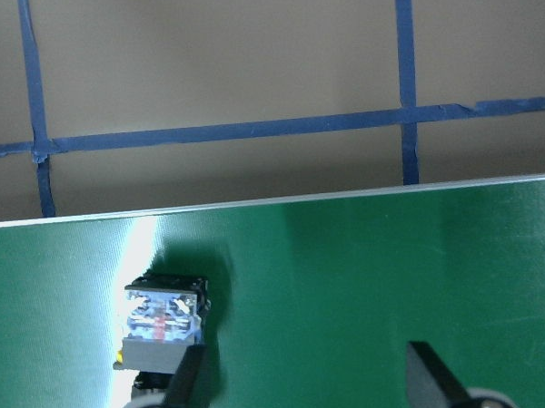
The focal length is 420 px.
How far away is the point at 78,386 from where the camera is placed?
0.227 meters

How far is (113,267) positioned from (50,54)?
0.158 metres

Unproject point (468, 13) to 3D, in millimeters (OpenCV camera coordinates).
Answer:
(121, -118, 261)

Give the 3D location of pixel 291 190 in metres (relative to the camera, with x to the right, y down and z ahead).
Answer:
(0.012, -0.009, 0.278)

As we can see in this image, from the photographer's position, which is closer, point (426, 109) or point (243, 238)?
point (243, 238)

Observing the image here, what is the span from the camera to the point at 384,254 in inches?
8.25

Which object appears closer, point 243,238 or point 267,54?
point 243,238

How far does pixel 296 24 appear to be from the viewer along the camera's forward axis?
26.8cm

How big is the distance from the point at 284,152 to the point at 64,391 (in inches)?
7.37

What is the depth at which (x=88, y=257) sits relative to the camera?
22.0 centimetres

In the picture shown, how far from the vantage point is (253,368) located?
21.9 centimetres

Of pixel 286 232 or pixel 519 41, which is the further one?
pixel 519 41

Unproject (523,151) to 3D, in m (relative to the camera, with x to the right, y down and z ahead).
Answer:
(0.159, -0.033, 0.267)

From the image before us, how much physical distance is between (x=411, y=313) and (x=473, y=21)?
0.184m

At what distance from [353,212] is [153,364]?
0.396 feet

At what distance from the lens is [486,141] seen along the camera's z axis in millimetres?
268

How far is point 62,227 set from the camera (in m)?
0.219

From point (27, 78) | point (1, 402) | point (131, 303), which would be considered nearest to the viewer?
point (131, 303)

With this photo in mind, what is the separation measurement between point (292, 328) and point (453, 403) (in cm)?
11.2

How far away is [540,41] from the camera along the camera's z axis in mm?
260

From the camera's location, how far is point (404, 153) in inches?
10.69

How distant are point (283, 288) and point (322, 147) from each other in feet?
0.339

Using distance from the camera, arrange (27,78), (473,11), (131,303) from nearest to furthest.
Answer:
1. (131,303)
2. (473,11)
3. (27,78)
